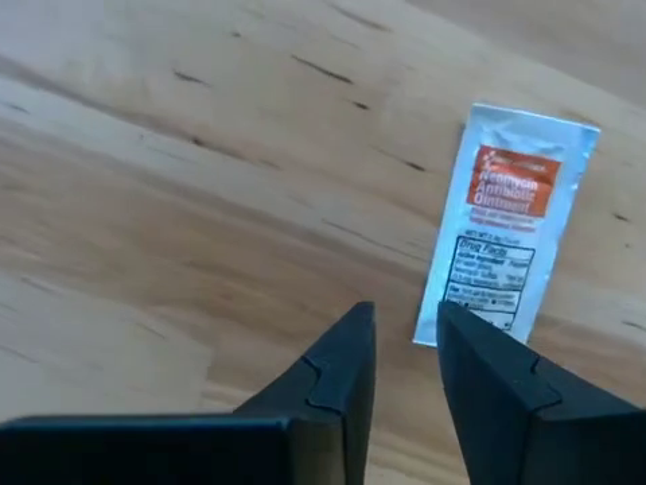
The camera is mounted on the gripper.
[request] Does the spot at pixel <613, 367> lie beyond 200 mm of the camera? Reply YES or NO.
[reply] NO
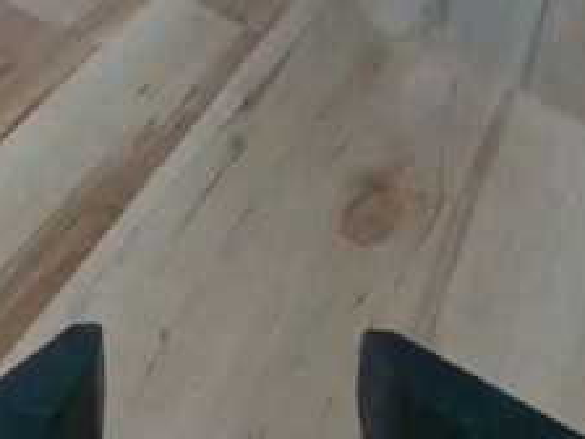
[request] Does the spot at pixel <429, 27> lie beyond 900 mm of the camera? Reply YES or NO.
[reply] NO
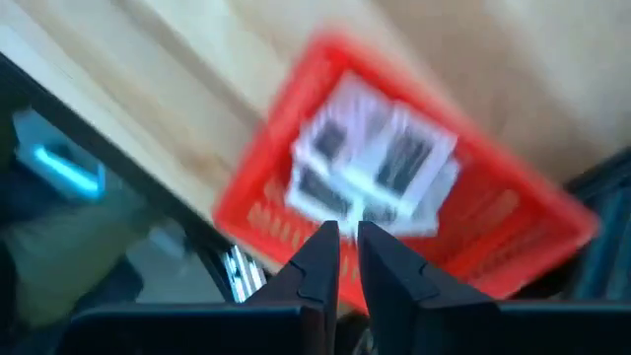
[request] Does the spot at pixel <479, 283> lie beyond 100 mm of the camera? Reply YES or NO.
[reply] YES
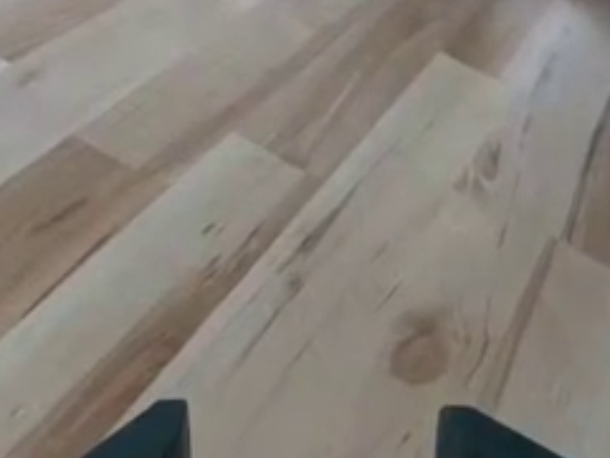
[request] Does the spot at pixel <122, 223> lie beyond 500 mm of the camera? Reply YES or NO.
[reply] NO
